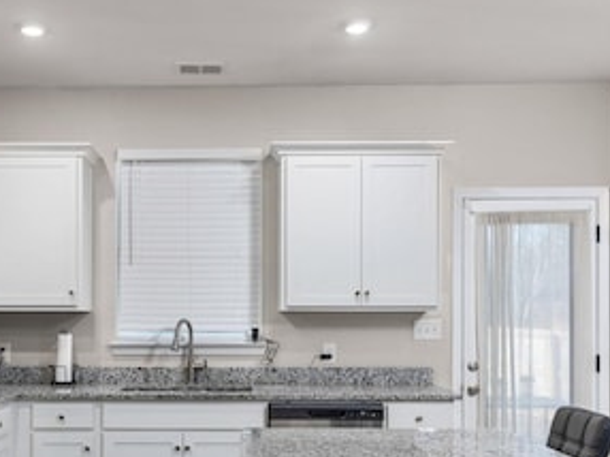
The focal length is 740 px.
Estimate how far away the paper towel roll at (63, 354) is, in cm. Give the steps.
Endpoints: (63, 331), (63, 384)
Real size ~ 30.9 cm
Size in the image = 384 - 331 = 53 px
Distance from the camera = focal length * real size / size in the image = 740 * 30.9 / 53 = 431.4 cm
